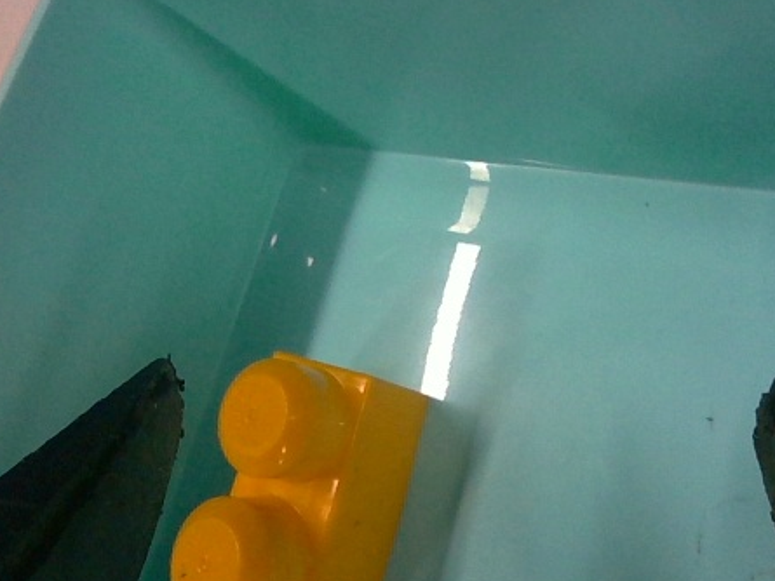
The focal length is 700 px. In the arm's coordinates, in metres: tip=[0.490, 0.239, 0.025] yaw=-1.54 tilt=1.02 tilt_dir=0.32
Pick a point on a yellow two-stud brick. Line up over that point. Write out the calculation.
Yellow two-stud brick: pixel (303, 491)
Where the gripper would land: (592, 464)
Offset right in the picture ~ -0.058 m
Offset up in the picture ~ -0.008 m
Picture right, in the arm's axes = (cos(yaw), sin(yaw)) = (cos(-1.54), sin(-1.54)) = (0.031, -1.000)
Picture up, in the arm's axes = (-sin(yaw), cos(yaw)) = (1.000, 0.031)
Move = offset right * picture right + offset up * picture up = -0.058 * (0.031, -1.000) + (-0.008) * (1.000, 0.031) = (-0.010, 0.058) m
New position = tip + move = (0.490, 0.239) + (-0.010, 0.058) = (0.480, 0.297) m
Distance to move = sqrt((-0.010)**2 + 0.058**2) = 0.059 m
Lined up already (within 0.02 m)? 0.059 >= 0.02, so no
